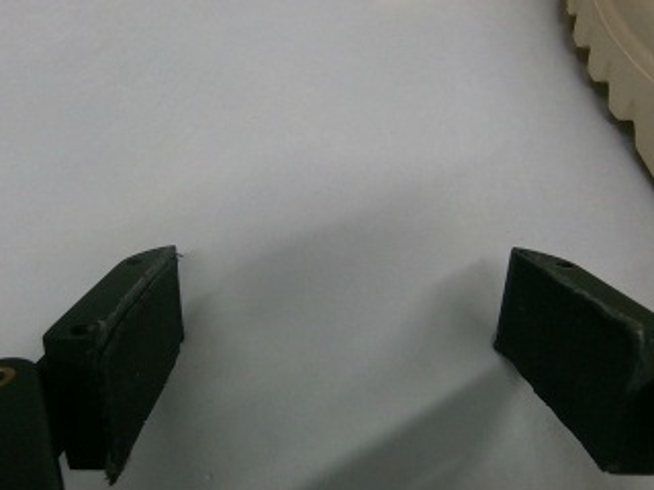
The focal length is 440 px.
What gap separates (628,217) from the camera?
12.9 centimetres

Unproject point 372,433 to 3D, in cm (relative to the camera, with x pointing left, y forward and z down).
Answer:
(-1.0, 10.0, 4.2)

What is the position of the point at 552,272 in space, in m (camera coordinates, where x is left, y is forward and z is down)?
(-0.041, 0.083, 0.005)

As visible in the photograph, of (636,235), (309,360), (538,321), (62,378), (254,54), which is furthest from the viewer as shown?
(254,54)

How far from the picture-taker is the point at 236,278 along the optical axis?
0.113 m

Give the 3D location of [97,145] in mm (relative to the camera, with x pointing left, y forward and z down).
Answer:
(69, 128, -30)

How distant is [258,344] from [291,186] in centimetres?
4.6

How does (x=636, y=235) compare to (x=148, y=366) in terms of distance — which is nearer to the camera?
(x=148, y=366)

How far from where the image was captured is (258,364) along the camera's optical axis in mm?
104

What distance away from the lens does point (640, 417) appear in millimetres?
68

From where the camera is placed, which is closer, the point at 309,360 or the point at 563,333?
the point at 563,333

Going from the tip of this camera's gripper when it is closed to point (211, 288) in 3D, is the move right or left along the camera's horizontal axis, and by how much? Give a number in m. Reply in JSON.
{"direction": "left", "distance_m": 0.033}

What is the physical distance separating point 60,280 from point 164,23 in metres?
0.099

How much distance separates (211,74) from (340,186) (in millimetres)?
60

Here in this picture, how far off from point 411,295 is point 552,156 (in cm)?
6.5

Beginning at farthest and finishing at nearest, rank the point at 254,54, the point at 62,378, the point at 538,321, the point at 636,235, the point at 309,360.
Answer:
1. the point at 254,54
2. the point at 636,235
3. the point at 309,360
4. the point at 538,321
5. the point at 62,378

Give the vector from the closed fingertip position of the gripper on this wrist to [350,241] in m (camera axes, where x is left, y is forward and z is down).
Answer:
(-0.002, 0.007, -0.007)

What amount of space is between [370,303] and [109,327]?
0.066 metres

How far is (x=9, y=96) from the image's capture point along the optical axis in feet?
0.442

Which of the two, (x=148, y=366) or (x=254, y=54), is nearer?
(x=148, y=366)

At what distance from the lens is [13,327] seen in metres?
0.103

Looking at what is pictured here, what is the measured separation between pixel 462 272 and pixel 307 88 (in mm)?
75

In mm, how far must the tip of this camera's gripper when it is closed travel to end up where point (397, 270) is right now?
15

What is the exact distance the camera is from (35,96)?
135mm

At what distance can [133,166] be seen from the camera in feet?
0.412

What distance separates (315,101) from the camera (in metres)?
0.141

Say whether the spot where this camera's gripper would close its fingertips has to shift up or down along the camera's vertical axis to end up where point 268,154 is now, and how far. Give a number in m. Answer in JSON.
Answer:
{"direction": "up", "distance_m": 0.033}
